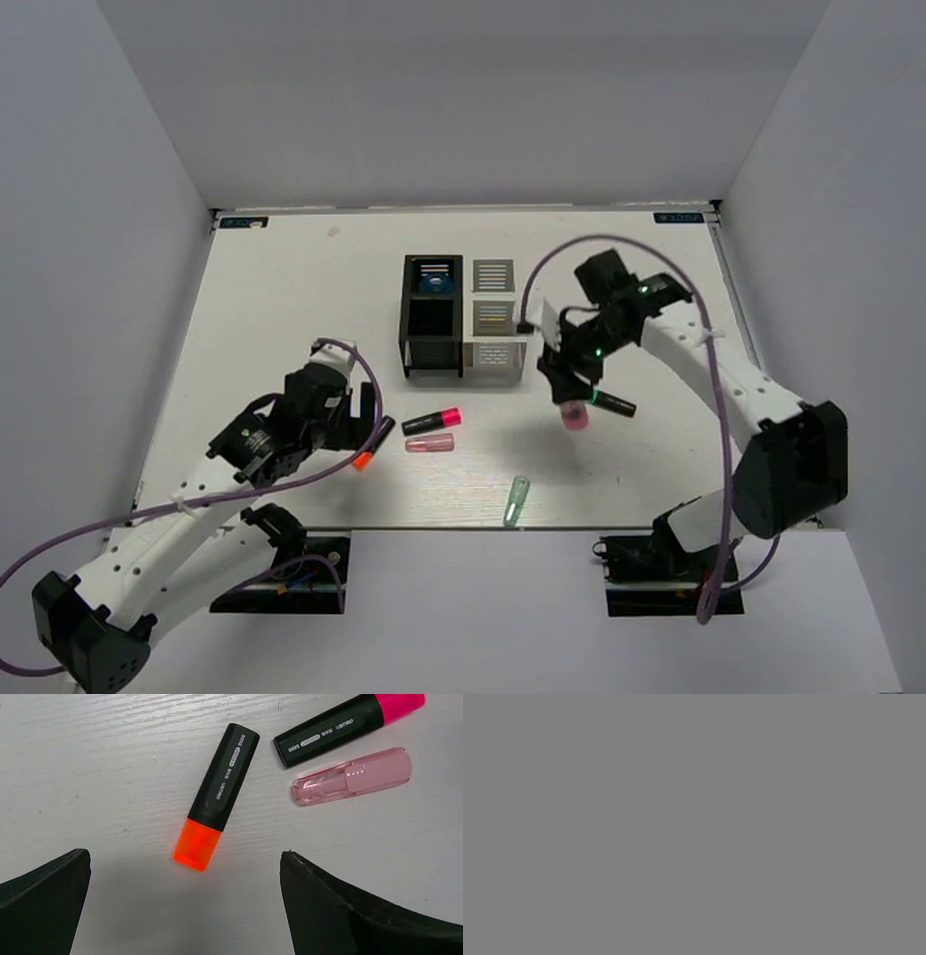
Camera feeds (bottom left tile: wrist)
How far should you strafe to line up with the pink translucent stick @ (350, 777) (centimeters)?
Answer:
11.4 cm to the right
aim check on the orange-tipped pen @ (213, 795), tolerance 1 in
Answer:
no
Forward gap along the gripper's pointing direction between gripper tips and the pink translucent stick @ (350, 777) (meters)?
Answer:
0.097 m
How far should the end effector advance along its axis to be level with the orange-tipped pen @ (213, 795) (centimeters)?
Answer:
8.3 cm
